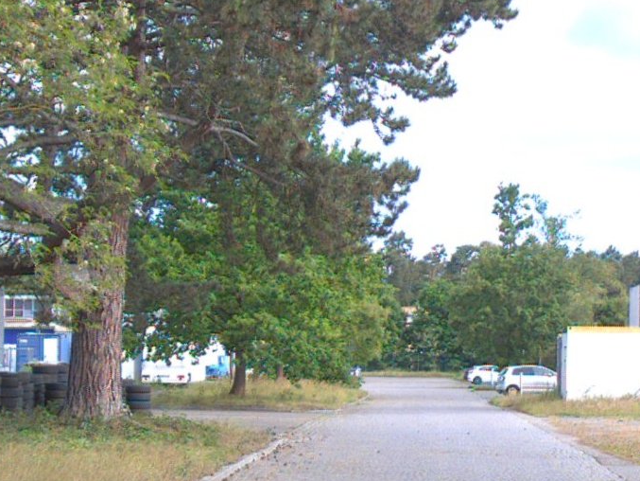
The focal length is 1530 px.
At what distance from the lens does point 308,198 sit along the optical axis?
1299 inches

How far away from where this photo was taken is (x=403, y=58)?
27573 mm

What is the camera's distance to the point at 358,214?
3342cm

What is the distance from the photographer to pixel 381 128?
93.2 feet

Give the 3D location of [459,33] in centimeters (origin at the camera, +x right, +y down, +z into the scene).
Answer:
(262, -366, 2871)

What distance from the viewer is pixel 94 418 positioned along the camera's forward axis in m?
27.6

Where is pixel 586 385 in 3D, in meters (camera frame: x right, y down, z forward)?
(9.14, 4.72, 51.84)

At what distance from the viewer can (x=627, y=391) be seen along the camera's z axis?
51.7 meters

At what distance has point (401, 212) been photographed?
3247 centimetres

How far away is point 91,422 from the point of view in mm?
27599

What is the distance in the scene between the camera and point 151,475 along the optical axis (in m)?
18.7
